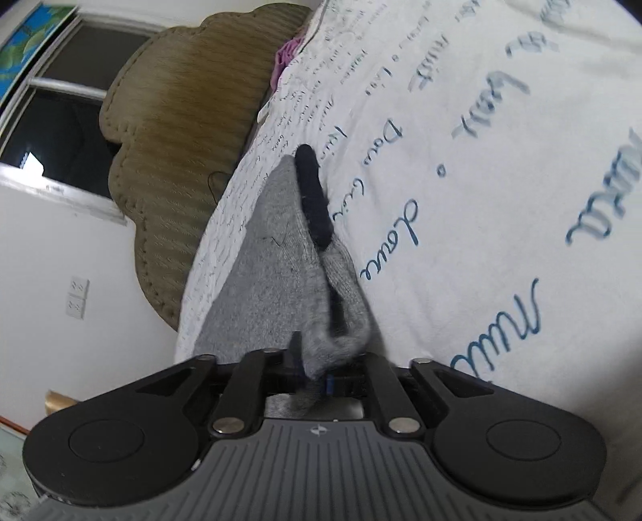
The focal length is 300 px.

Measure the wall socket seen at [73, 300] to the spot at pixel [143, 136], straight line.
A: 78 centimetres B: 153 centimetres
A
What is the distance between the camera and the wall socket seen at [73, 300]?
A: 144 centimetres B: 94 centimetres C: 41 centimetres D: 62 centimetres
B
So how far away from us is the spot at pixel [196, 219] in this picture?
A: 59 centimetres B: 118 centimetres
B
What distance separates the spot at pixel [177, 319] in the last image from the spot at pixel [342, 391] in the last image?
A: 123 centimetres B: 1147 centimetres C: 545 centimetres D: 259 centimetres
A
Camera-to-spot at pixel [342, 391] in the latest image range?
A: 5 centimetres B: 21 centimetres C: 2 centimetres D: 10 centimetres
D
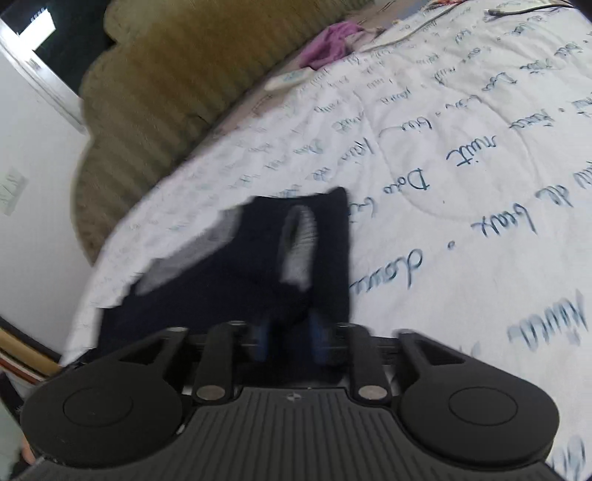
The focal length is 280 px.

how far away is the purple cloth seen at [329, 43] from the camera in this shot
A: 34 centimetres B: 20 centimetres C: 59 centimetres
C
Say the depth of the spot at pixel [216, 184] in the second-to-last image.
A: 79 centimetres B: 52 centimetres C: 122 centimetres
C
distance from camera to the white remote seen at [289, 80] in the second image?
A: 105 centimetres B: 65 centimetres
B
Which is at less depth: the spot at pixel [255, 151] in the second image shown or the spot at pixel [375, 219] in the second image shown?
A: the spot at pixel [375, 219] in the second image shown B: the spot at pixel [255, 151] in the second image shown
A
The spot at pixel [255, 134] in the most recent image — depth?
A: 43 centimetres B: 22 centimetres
A
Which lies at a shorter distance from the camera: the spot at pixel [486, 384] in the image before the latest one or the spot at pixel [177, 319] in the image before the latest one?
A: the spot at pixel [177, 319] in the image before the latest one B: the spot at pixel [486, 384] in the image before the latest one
B
